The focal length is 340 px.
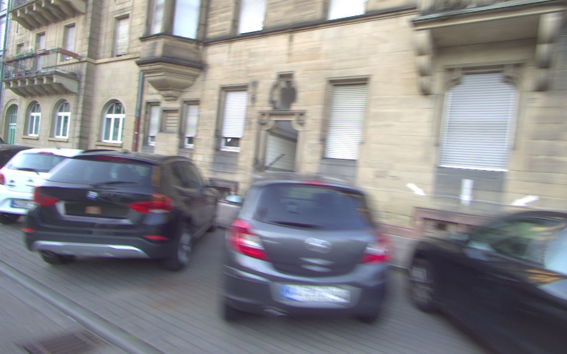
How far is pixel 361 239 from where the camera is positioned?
10.0ft

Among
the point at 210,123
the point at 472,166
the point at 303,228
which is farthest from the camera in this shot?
the point at 210,123

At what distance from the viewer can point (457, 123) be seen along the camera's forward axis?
7.78 metres

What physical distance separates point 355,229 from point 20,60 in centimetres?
2179

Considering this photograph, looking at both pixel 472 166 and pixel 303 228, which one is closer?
pixel 303 228

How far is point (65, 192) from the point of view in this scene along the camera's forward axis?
395 cm

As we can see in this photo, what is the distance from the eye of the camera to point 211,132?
39.7ft

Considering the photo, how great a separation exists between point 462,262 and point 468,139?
5.26 m

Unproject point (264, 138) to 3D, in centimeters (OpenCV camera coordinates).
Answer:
(-57, -119, 1093)

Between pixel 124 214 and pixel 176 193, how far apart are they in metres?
0.69

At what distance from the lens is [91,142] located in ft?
55.0

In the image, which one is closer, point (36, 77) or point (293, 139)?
point (293, 139)

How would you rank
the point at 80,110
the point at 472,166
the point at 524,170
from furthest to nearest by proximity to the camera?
the point at 80,110 > the point at 472,166 > the point at 524,170

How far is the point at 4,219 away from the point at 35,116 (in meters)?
16.6

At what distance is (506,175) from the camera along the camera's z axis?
6.91 meters

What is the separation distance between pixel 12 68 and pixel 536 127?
28055 mm

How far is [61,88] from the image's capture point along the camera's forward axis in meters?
17.4

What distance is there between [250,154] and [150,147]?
5293mm

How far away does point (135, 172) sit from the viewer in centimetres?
419

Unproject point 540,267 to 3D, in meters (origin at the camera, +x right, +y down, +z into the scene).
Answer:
(2.00, 0.68, 2.50)

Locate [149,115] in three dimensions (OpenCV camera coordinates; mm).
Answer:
(-5536, -2426, 14567)

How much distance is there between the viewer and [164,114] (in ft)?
45.6

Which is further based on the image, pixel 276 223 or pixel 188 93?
pixel 188 93
